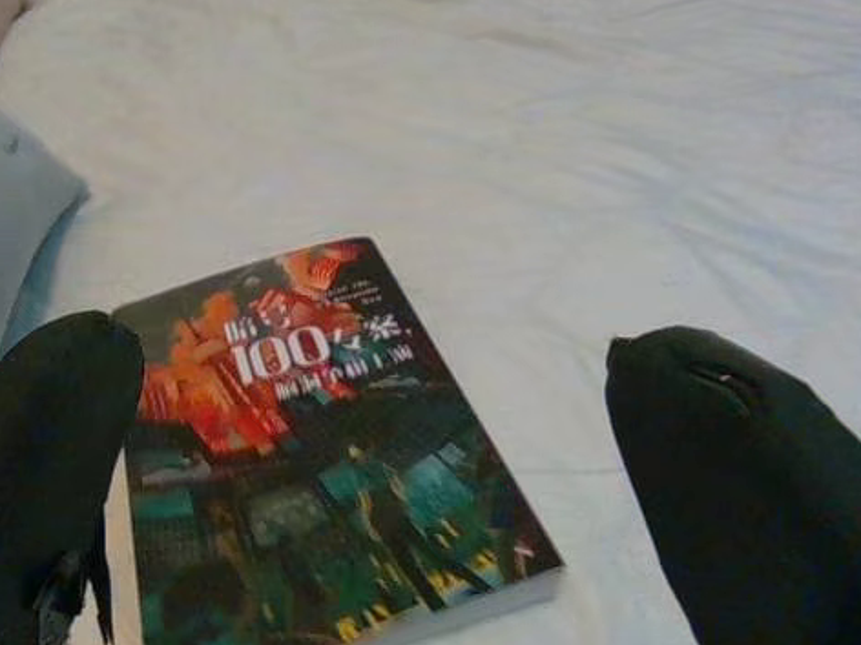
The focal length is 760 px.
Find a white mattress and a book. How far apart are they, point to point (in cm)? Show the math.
White mattress: at (599, 110), depth ≈ 53.1 cm
Book: at (329, 503), depth ≈ 29.3 cm
Difference in the image plane ≈ 28.9 cm
Depth difference = 53.1 - 29.3 = 23.8 cm
Straight-line distance = √(difference in the image plane² + depth difference²) = √(28.9² + 23.8²) = 37.4 cm
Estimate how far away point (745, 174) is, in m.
0.46
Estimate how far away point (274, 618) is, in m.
0.26
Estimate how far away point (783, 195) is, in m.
0.44
